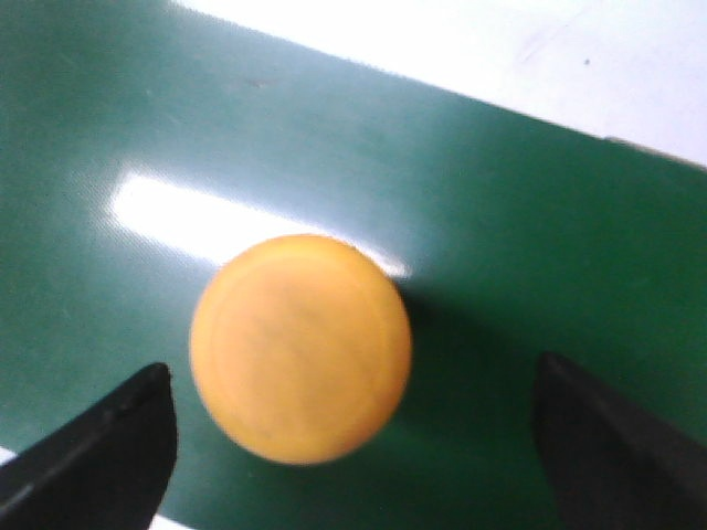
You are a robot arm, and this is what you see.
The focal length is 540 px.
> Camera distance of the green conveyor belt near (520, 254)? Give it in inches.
6.3
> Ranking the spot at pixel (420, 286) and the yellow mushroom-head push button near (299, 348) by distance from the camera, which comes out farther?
spot at pixel (420, 286)
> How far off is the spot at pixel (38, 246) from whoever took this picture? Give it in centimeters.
17.0
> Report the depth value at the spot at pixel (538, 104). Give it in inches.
9.1
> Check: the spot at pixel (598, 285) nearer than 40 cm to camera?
Yes.
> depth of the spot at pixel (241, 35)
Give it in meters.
0.171
